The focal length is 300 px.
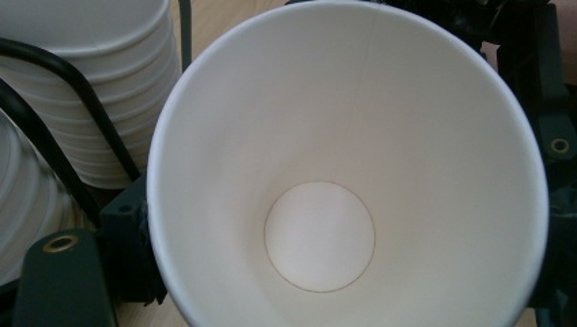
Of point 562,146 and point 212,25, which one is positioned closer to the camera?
point 562,146

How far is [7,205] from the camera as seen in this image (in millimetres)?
99

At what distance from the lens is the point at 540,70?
0.105m

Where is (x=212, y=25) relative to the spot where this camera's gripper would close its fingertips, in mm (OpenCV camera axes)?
(-99, -166, 237)

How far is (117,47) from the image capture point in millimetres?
124

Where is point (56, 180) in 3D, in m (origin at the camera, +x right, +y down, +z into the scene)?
(-0.102, 0.007, 0.129)

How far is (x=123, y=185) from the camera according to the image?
0.661ft

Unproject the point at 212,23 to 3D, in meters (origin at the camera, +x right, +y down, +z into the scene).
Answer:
(-0.090, -0.166, 0.350)

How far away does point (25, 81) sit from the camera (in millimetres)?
124

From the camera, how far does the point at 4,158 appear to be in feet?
0.321

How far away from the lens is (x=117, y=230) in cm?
6.4

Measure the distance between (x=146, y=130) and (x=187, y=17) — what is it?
6.9cm

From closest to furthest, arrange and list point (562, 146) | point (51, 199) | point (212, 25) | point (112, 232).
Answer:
1. point (112, 232)
2. point (562, 146)
3. point (51, 199)
4. point (212, 25)

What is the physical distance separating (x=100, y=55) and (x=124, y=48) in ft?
0.033

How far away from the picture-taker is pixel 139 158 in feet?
0.610

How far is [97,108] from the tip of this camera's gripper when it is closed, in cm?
10.5

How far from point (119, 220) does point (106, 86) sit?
99 mm

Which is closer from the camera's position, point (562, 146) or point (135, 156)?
point (562, 146)

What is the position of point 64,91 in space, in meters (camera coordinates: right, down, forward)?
(-0.099, -0.032, 0.129)

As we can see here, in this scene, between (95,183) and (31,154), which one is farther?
(95,183)

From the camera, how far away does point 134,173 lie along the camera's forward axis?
7.40 inches

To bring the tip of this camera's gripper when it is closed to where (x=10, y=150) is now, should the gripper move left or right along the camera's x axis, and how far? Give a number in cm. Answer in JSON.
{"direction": "left", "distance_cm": 10.6}

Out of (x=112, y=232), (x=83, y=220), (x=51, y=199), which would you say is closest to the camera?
(x=112, y=232)

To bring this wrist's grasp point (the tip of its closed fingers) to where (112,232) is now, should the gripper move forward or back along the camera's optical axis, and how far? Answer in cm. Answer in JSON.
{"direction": "back", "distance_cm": 4.8}

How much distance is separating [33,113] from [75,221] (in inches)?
2.54

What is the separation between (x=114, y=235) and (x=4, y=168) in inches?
2.64

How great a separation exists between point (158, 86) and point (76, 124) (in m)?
0.045
